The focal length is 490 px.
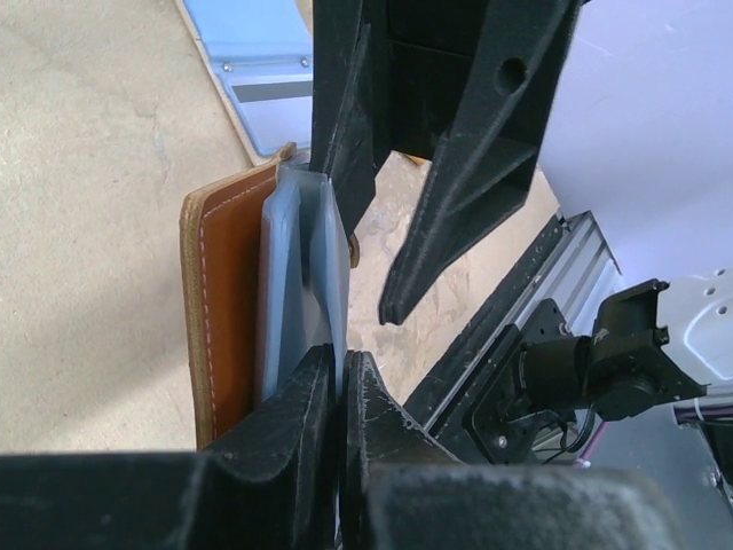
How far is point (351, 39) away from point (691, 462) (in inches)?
29.65

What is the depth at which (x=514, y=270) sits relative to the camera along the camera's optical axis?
0.516 m

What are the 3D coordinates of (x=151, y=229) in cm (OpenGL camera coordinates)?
(-12.1, 2.6, -27.7)

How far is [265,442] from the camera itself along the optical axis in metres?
0.077

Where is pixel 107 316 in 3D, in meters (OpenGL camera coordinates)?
(-0.133, -0.021, -0.250)

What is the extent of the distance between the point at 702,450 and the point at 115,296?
790 millimetres

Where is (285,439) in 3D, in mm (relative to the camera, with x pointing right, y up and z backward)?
(-13, -26, -79)

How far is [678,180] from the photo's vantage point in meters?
0.577

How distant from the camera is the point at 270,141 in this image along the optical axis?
1.099ft

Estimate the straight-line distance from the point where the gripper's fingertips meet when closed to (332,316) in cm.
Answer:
3.4

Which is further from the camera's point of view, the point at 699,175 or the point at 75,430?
the point at 699,175

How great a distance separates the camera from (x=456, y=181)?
0.480 ft

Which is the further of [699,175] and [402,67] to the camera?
[699,175]

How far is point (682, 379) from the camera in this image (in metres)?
0.330

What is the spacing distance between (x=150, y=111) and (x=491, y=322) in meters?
0.332

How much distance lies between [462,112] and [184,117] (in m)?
0.227

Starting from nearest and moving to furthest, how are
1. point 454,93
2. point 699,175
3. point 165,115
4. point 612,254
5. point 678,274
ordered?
point 454,93
point 165,115
point 699,175
point 678,274
point 612,254

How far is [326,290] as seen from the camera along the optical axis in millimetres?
113

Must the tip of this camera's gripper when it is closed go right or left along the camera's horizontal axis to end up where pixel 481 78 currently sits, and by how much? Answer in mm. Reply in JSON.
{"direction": "right", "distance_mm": 38}

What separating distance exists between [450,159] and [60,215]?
20.8 cm

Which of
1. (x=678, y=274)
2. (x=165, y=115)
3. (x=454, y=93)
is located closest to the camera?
(x=454, y=93)

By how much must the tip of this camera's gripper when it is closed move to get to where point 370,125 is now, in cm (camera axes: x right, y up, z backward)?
(0.8, 7.7, -2.1)

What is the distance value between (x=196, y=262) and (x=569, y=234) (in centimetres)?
61.2

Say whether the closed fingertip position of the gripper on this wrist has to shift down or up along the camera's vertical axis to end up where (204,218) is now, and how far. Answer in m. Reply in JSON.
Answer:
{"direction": "up", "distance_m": 0.035}

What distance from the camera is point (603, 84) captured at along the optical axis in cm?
57.3

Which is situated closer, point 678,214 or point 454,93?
point 454,93

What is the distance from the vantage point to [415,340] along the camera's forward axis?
1.284 feet
